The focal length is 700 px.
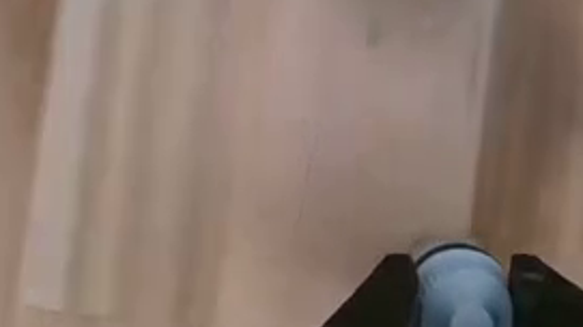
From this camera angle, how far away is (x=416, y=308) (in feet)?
0.279

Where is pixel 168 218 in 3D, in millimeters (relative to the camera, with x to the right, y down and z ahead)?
(-23, 11, 143)

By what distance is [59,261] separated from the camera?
146mm

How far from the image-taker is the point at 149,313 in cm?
14.3

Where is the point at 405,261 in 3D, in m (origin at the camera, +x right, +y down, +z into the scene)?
(0.017, 0.014, 0.101)

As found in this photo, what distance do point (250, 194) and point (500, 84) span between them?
0.055 meters

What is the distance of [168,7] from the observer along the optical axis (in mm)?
145

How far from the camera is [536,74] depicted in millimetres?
135

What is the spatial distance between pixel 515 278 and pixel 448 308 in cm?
1.0

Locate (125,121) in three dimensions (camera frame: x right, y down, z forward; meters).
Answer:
(-0.032, -0.008, 0.145)

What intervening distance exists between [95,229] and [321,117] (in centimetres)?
5.0

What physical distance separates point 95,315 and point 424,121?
0.076 metres

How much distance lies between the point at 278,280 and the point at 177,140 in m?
0.034

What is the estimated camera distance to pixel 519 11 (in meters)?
0.136

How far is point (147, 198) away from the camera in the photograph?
144mm

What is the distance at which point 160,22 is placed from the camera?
0.145 meters

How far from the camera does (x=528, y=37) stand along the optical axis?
135 millimetres
